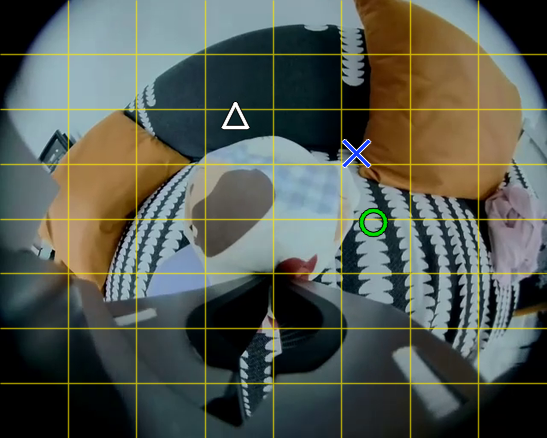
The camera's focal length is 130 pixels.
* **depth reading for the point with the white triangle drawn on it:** 263 mm.
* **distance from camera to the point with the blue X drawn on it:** 285 mm.
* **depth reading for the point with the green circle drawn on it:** 162 mm.
